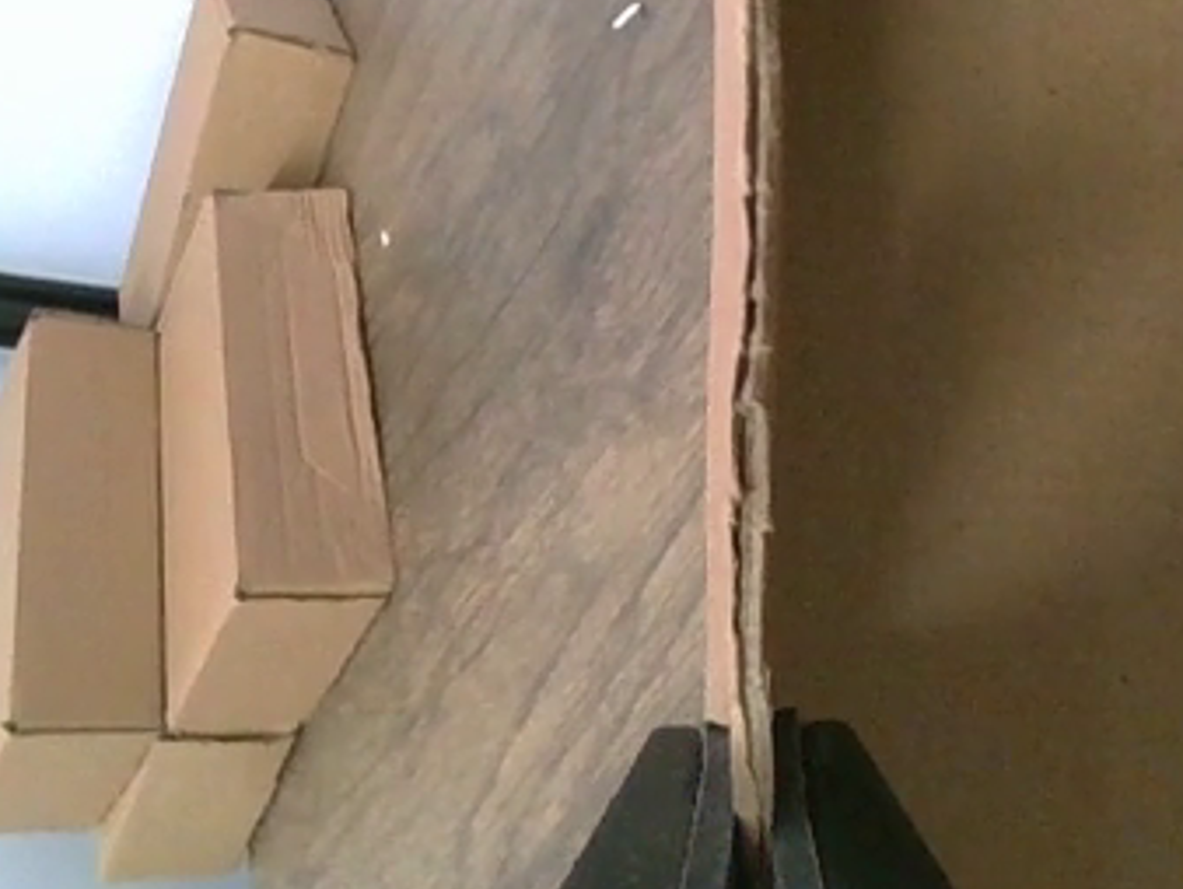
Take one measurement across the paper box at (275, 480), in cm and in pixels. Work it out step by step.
Physical span ≈ 20.4 cm
Endpoints: (270, 195), (280, 734)
Apparent span = √((280 - 270)² + (734 - 195)²) = 539 px
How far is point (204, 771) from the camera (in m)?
0.506
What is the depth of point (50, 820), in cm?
51.2
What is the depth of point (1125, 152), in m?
0.139
